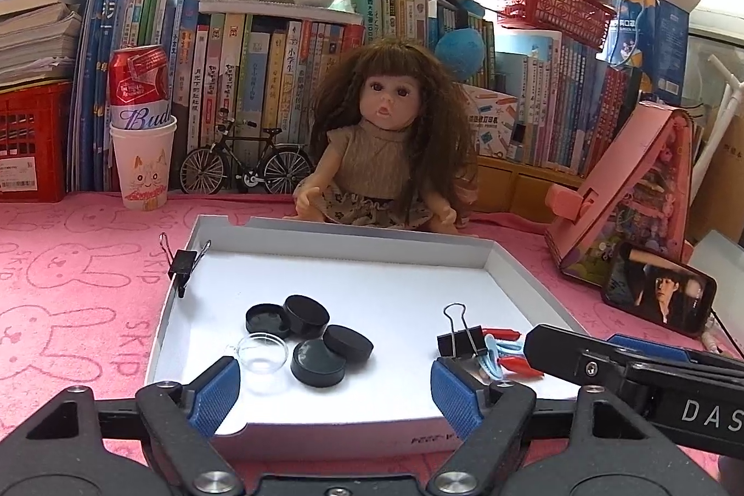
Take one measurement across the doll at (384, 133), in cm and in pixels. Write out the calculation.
Real size ~ 18.9 cm
Edges: (312, 126), (473, 142)
Size in the image = sqrt((473 - 312)**2 + (142 - 126)**2) = 162 px
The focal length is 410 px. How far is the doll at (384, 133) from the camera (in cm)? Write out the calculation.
Depth = focal length * real size / size in the image = 410 * 18.9 / 162 = 47.8 cm
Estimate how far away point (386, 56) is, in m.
0.387
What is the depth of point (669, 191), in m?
0.374
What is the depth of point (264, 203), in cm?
49.4
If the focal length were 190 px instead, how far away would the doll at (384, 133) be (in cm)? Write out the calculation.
Depth = focal length * real size / size in the image = 190 * 18.9 / 162 = 22.2 cm
